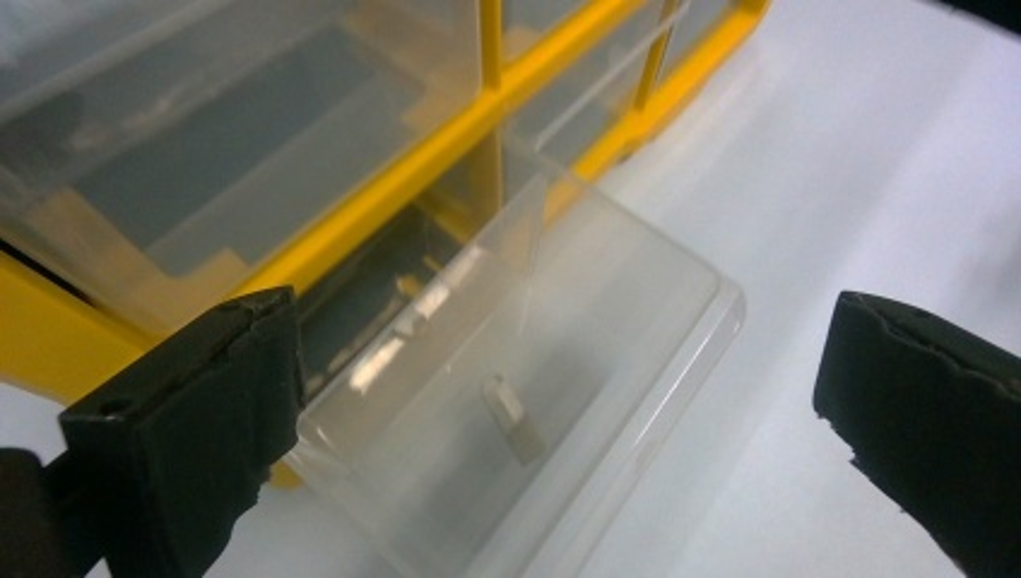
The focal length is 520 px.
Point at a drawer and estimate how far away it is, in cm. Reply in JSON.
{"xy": [482, 429], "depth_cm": 23.3}
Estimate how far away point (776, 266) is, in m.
0.28
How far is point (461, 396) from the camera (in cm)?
23.9
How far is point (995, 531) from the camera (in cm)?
6.2
